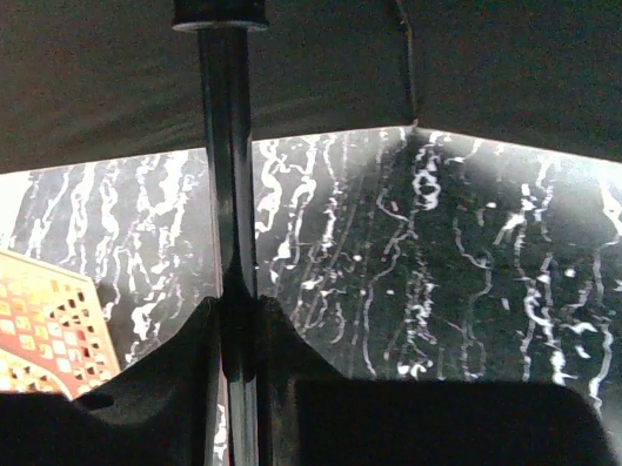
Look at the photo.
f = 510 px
the spot at pixel (406, 330) range from camera	0.487 metres.
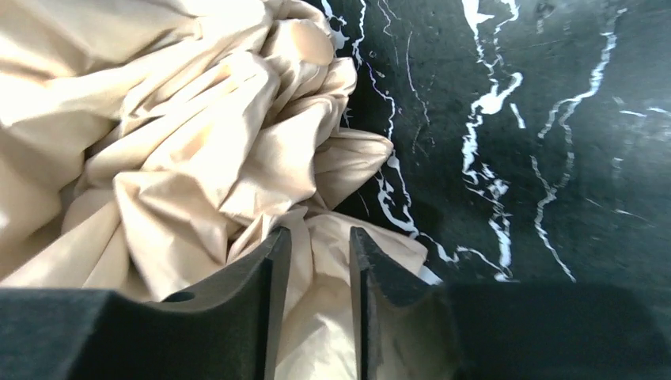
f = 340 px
the spot at pixel (430, 115) range from camera	0.164 metres.
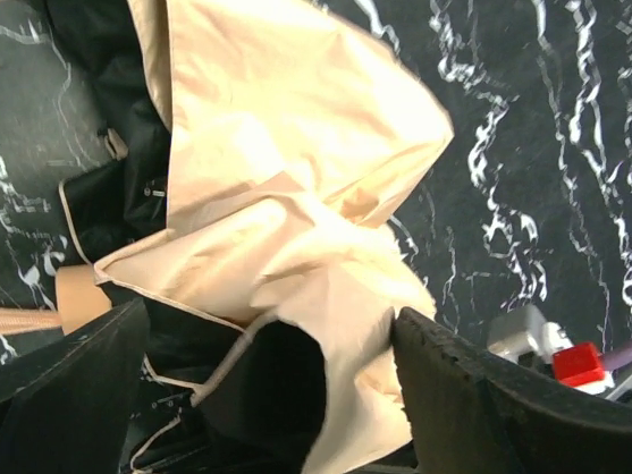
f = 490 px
the spot at pixel (394, 333) range from camera	0.136 metres.
